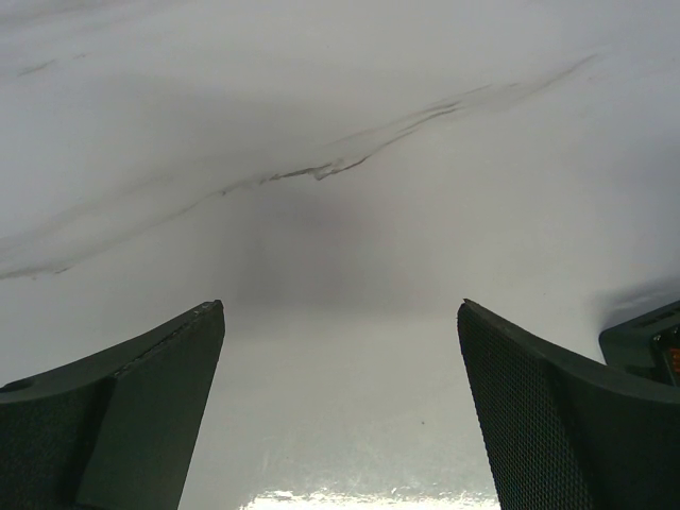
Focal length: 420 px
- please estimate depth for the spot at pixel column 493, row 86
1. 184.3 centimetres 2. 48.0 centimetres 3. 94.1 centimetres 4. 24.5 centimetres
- 4. 24.5 centimetres
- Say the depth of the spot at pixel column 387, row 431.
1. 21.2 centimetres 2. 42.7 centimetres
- 1. 21.2 centimetres
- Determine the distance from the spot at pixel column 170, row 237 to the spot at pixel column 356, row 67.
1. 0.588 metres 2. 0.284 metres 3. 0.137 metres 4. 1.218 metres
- 3. 0.137 metres
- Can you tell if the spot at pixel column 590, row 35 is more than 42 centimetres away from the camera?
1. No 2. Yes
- 1. No
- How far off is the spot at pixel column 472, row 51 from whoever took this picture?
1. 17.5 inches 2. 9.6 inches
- 2. 9.6 inches
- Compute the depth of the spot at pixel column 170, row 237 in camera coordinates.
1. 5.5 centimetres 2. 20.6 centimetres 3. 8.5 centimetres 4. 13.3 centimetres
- 2. 20.6 centimetres
